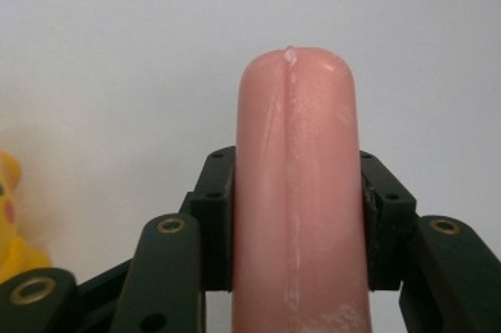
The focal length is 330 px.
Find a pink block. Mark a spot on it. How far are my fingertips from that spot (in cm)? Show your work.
Where the fingertips would meet: at (282, 168), depth ≈ 10.8 cm
Pink block: at (300, 294), depth ≈ 7.3 cm
Ahead = object depth - fingertip depth = 7.3 - 10.8 = -3.5 cm
Right of the fingertips ≈ 0.3 cm
Down from the fingertips ≈ 2.9 cm
Straight-line distance = √(ahead² + right² + down²) = √((-3.5)² + 0.3² + 2.9²) = 4.6 cm
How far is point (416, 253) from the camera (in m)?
0.07
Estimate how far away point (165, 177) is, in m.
0.19
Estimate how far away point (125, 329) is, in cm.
5.1
